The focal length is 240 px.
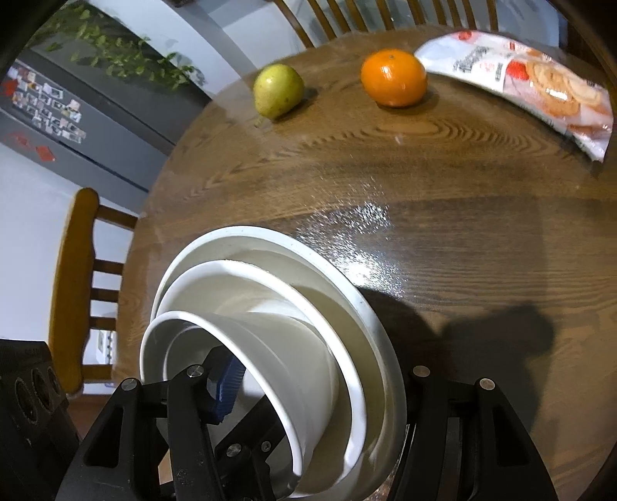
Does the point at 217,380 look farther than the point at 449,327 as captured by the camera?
No

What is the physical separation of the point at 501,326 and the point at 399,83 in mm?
189

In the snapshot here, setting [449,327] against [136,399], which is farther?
[449,327]

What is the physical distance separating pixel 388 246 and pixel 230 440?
13.9 cm

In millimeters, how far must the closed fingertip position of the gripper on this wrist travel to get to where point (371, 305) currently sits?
43

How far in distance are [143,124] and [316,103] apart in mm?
931

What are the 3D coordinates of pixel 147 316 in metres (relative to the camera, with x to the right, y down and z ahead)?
(-0.208, 0.070, 0.255)

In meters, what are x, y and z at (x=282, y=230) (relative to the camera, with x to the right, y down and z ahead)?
(-0.020, -0.027, 0.189)

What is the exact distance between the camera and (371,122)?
179mm

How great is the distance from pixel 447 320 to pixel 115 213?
612 millimetres

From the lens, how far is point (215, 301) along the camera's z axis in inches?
4.23

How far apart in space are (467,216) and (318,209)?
0.110 meters

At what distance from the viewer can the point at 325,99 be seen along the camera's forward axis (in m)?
0.214

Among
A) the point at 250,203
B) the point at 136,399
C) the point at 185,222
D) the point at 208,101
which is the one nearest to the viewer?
the point at 136,399

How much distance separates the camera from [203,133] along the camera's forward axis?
0.316 metres

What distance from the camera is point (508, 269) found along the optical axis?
108 mm

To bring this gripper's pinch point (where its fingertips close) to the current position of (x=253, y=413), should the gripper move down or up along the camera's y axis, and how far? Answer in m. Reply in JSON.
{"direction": "down", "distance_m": 0.027}

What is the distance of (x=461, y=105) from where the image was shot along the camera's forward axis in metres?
0.144

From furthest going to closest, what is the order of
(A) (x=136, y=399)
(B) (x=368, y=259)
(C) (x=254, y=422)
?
(B) (x=368, y=259) > (C) (x=254, y=422) > (A) (x=136, y=399)

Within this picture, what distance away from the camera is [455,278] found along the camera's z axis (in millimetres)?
124

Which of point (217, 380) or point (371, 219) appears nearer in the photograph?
point (217, 380)

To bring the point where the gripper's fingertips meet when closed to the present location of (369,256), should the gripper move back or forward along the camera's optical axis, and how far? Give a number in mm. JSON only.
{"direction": "forward", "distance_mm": 23}

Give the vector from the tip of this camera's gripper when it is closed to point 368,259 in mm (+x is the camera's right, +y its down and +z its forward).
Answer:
(39, -39, 23)

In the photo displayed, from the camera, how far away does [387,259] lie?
0.146m

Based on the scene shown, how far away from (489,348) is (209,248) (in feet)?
0.528

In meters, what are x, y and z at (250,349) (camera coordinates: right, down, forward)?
(-0.017, 0.026, 0.066)

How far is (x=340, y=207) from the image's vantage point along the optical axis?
0.561 ft
